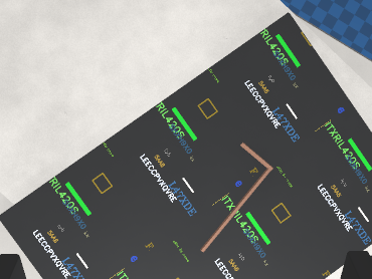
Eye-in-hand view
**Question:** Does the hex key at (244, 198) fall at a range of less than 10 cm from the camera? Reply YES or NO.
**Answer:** NO.

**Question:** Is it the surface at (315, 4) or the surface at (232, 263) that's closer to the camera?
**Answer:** The surface at (232, 263).

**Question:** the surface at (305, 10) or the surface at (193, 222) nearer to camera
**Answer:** The surface at (193, 222).

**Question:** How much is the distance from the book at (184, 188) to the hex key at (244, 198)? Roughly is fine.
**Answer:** 4 cm.

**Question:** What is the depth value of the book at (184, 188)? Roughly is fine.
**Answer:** 29 cm.

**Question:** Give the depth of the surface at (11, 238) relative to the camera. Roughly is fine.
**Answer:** 29 cm.

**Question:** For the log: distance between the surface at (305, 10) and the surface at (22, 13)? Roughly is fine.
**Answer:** 94 cm.

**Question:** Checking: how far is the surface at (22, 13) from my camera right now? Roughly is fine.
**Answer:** 31 cm.

